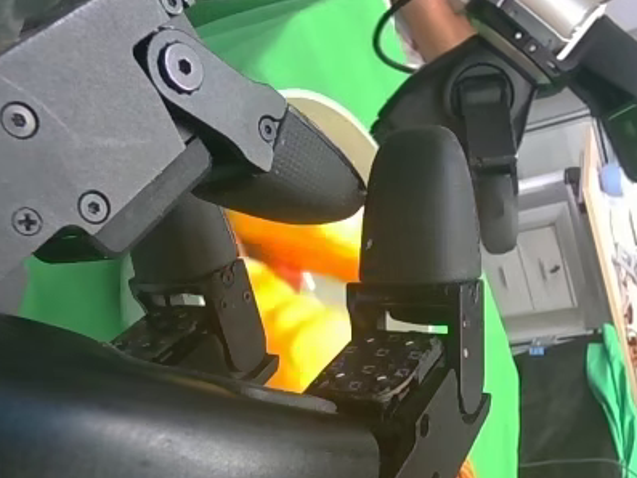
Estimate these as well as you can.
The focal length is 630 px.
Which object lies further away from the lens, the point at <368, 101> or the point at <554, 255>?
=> point at <554, 255>
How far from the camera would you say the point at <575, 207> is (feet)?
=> 6.5
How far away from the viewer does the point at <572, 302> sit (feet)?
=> 7.0
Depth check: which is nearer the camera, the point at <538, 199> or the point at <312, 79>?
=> point at <312, 79>
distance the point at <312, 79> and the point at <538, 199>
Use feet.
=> 5.5
